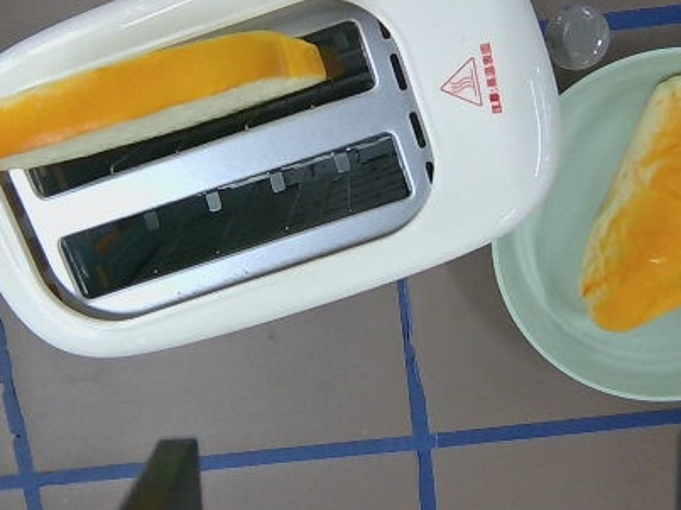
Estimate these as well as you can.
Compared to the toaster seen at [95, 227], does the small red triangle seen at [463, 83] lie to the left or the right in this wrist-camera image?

right

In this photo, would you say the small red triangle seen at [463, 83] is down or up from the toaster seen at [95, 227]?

up

